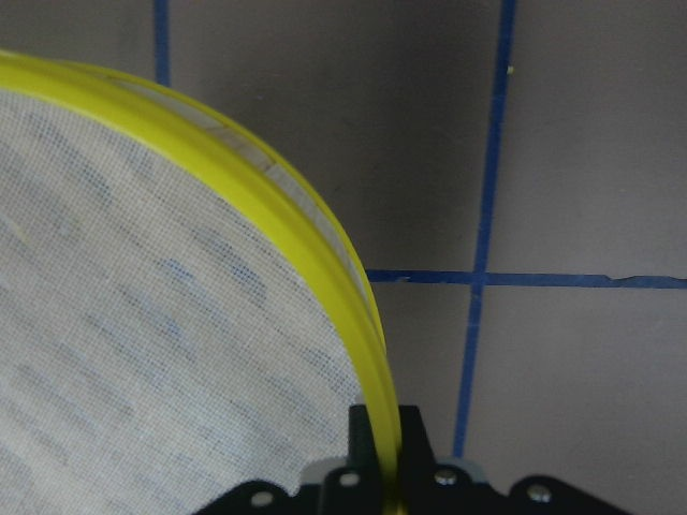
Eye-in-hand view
Query: Depth to point (x=265, y=377), please. Report lengths in m. Tell me briefly.
Result: Close to 0.155 m.
Query: Not the pixel distance, the real one: how far is point (x=209, y=207) from point (x=435, y=212)? Report lengths in m. Tell me briefly.
Result: About 0.263 m, straight-line.
Query: Point (x=14, y=304) vs point (x=579, y=78), which is nearer the lens? Tell me briefly.
Result: Point (x=14, y=304) is the nearer one.
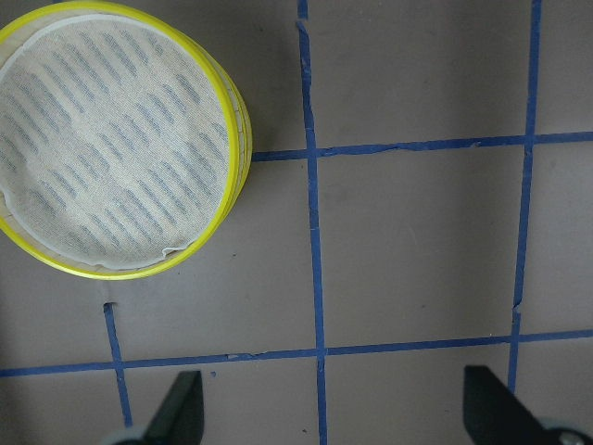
Query: Depth to point (x=476, y=295), please. Report lengths in m. Tell me briefly.
Result: Close to 0.509 m.
Query: Not the pixel distance, the real one: how far is point (x=476, y=295) from point (x=433, y=169)? Report lengths in m. Tell me briefly.
Result: About 0.162 m, straight-line.
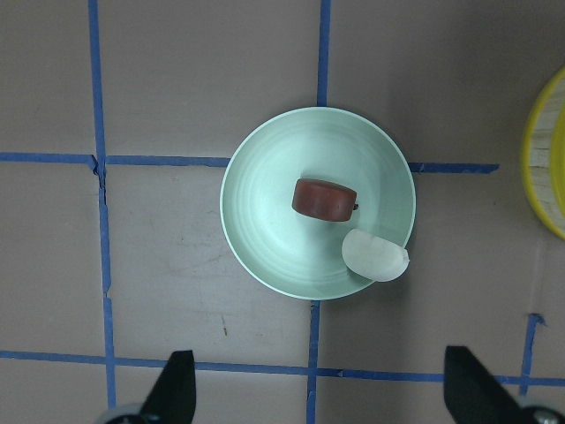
Query: Depth to point (x=314, y=29), please. Report lengths in m. Tell me briefly.
Result: Close to 0.411 m.
Query: Not the pixel distance, the real one: how far is point (x=314, y=29) from point (x=206, y=102)? Report lengths in m. Tell me briefly.
Result: About 0.132 m, straight-line.
